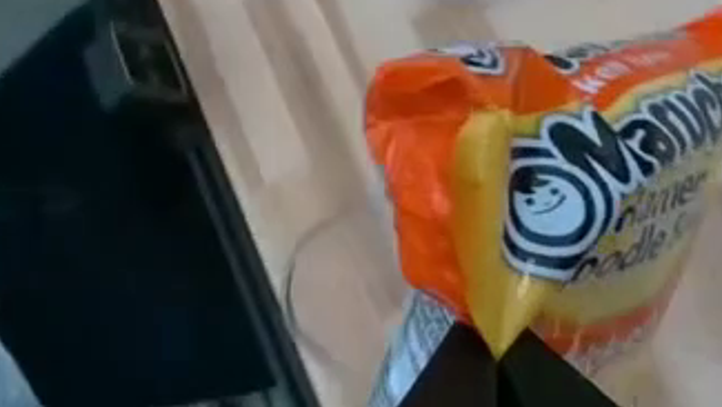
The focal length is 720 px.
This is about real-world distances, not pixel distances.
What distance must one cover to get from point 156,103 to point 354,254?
6.59 inches

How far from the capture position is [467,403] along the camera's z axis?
77 millimetres

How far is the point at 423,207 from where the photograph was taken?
0.103 m

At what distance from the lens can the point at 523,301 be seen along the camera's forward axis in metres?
0.098

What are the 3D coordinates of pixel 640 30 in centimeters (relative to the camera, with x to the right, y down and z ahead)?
(12.7, -7.8, 32.4)

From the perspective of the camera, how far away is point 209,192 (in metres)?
0.432

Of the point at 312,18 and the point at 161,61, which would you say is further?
the point at 161,61

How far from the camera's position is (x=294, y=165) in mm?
411

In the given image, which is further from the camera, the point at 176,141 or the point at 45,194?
the point at 45,194

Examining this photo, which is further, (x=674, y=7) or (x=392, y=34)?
(x=392, y=34)

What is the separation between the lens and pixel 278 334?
1.315 ft

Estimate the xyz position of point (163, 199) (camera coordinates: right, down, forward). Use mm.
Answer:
(-134, -2, 506)

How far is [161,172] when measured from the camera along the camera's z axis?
50.6 centimetres

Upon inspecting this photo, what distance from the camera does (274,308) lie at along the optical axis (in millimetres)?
404

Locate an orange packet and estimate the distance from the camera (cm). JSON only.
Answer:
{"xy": [583, 181], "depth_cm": 10.0}

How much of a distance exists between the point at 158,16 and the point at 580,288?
411mm

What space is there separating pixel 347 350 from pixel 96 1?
0.286 metres
